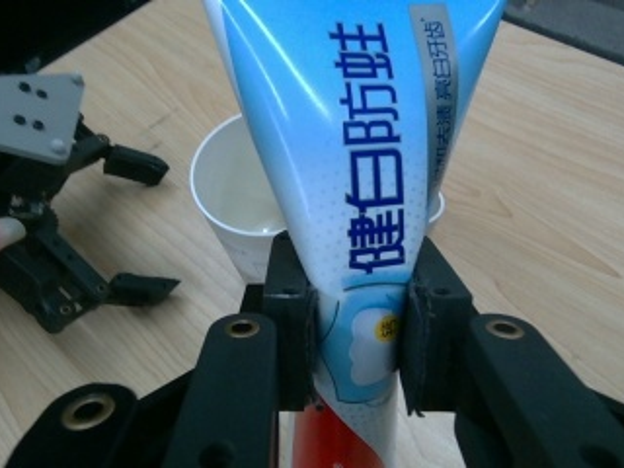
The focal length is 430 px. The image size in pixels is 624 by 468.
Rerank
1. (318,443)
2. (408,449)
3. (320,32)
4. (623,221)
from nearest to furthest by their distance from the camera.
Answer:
(320,32) → (318,443) → (408,449) → (623,221)

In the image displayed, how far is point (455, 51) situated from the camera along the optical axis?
0.247 ft

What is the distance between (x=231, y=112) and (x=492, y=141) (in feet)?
0.682

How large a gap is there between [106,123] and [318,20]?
34.4cm

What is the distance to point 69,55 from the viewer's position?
41.3 cm

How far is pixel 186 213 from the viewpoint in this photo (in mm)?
311

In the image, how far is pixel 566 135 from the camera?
315mm

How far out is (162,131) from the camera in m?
0.349

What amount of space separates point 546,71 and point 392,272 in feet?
1.165

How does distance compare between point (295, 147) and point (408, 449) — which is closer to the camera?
point (295, 147)

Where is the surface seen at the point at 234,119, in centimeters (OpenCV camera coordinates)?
(-3.9, -5.8, 21.5)

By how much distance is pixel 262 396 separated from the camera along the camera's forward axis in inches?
2.20

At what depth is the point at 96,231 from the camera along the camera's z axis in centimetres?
30.8

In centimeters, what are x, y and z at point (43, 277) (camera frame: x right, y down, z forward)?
(-13.3, 2.2, 20.8)

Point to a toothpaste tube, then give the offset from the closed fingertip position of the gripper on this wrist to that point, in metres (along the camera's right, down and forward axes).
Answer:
(357, 166), offset (-0.001, -0.018, -0.039)

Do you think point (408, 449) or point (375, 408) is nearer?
point (375, 408)

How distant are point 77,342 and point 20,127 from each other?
14.0 centimetres

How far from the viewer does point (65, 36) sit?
1.347m
